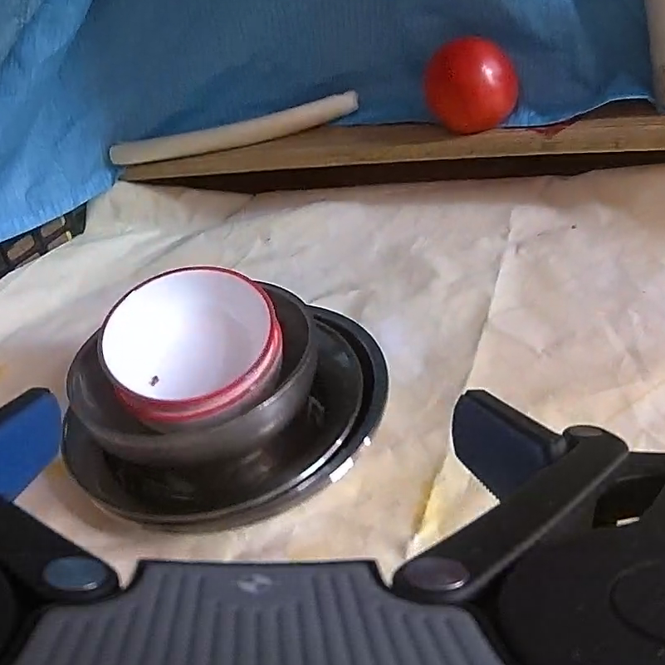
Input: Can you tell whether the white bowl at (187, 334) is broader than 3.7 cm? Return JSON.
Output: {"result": true}
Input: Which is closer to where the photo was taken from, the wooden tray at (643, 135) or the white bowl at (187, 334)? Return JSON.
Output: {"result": "white bowl"}
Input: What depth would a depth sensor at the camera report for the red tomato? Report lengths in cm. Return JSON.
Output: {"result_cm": 40.3}
